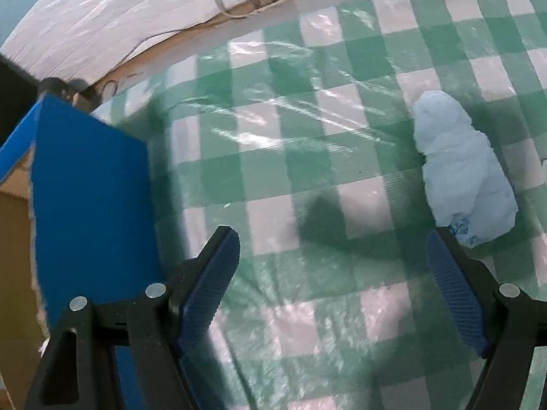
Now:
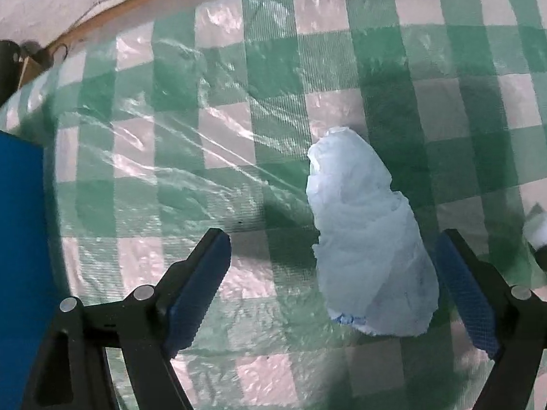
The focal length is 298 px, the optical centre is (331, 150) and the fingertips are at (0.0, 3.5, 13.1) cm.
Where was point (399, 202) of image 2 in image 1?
[481, 134]
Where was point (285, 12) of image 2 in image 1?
[371, 17]
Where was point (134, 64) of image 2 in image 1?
[249, 62]
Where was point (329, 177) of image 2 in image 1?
[433, 117]
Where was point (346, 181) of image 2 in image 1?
[445, 119]
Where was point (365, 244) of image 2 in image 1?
[466, 155]
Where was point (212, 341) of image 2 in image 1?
[337, 280]
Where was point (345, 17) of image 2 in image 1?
[413, 18]
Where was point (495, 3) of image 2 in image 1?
out of view
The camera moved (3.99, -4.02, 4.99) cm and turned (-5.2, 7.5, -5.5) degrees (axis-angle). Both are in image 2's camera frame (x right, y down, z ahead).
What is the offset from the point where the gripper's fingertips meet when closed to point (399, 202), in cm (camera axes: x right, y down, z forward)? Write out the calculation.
Same point in image 1: (481, 134)
Lens distortion: noticeable, but triangulation still works here
With the camera's turn undone = (481, 134) rotated by (5.2, -7.5, 5.5) degrees = (438, 120)
Shift in y = 120 - 202 = -82 px
Pixels from centre = 120 - 150 = -30 px
Depth = (focal length × move down - pixels from centre × move ahead) / shift = (298 × (-4.02) - (-30) × 4.99) / (-82) = (-1197.96 - (-149.7)) / (-82) = -1048.26 / (-82) = 12.8 cm
Right of the camera = (x - centre x) × depth / focal length = (399 - 331) × 12.8 / 298 = 2.9 cm
Down from the camera = (y - centre y) × depth / focal length = (202 - 150) × 12.8 / 298 = 2.2 cm
Offset = (right, down, depth) - fingertips = (2.9, 2.2, 12.8) - (0.0, 3.5, 13.1) = (2.9, -1.3, -0.3) cm
If I closed now, would that point be between the fingertips? maybe
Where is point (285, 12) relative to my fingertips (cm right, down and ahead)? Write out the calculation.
Same point in image 1: (371, 17)
Lens distortion: too large to triangulate
Depth ≈ 15.8 cm
Right of the camera ≈ -2.7 cm
Down from the camera ≈ -8.0 cm
Offset = (right, down, depth) - fingertips = (-2.7, -8.0, 15.8) - (0.0, 3.5, 13.1) = (-2.7, -11.5, 2.7) cm
If I closed now, would that point be between the fingertips? no
